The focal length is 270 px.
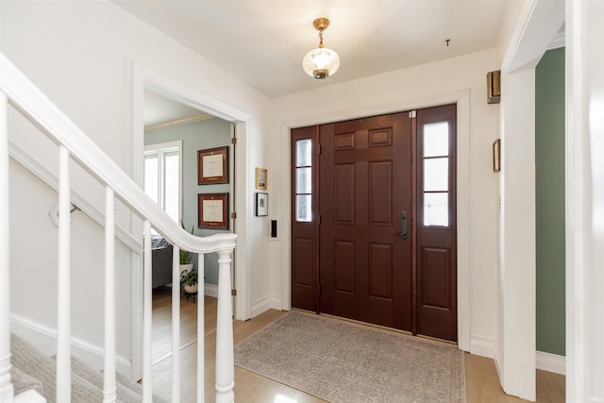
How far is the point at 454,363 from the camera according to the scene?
2.15 metres

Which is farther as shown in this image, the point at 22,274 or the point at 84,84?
the point at 84,84

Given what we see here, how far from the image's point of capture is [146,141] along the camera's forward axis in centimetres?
454

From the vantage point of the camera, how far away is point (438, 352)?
2.32 meters

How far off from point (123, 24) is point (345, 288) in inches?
118

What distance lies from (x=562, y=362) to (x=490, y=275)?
0.72 meters

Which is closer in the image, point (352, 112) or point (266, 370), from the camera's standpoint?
point (266, 370)

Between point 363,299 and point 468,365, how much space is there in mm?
1019

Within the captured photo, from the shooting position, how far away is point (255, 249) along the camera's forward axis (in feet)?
10.3

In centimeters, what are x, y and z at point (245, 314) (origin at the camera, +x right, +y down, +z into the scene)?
(-62, 124, 297)

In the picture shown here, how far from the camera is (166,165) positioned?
4484mm

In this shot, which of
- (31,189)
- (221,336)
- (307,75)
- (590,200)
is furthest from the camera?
(307,75)

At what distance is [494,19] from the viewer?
1931 millimetres

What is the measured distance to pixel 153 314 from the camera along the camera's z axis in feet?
10.4

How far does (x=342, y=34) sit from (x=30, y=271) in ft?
8.31

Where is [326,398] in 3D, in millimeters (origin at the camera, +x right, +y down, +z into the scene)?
(158, 1291, 1776)

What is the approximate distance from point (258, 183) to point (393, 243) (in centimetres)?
162

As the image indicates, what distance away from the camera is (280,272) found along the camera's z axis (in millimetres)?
3311

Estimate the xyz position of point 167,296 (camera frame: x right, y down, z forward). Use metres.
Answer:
(-1.89, 1.34, 3.81)

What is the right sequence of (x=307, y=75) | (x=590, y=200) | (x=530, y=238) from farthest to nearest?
(x=307, y=75) → (x=530, y=238) → (x=590, y=200)

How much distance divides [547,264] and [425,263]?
2.87ft

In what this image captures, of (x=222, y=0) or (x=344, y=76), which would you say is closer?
(x=222, y=0)

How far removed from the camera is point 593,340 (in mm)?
714
